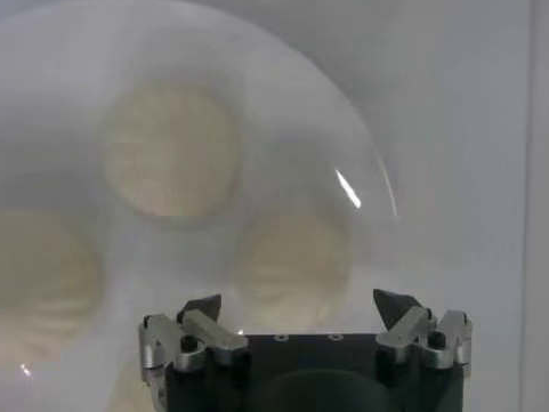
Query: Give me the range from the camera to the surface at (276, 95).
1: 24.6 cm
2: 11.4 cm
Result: 1
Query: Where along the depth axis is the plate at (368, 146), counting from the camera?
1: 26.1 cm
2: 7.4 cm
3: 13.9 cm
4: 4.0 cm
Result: 1
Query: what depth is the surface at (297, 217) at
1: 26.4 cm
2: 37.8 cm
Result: 1
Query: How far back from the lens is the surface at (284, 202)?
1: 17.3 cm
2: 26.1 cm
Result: 2
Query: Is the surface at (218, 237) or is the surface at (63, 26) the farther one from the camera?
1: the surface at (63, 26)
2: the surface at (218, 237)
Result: 2
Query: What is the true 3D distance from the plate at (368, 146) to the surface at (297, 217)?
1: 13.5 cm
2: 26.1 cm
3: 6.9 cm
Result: 3
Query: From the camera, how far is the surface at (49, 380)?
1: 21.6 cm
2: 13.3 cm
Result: 1
